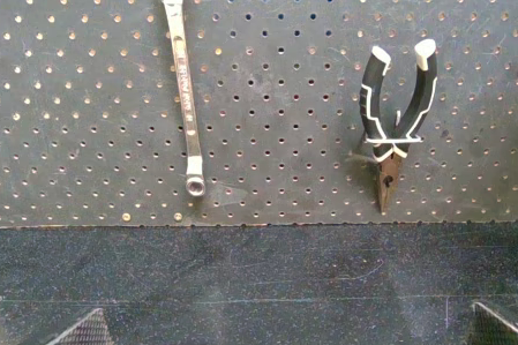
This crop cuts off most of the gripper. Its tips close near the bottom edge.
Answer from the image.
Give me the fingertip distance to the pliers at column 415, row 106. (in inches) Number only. 9.9
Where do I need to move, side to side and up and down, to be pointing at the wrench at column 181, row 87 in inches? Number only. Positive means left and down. [+3.8, -0.5]
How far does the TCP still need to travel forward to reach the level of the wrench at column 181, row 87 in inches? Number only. 9.5
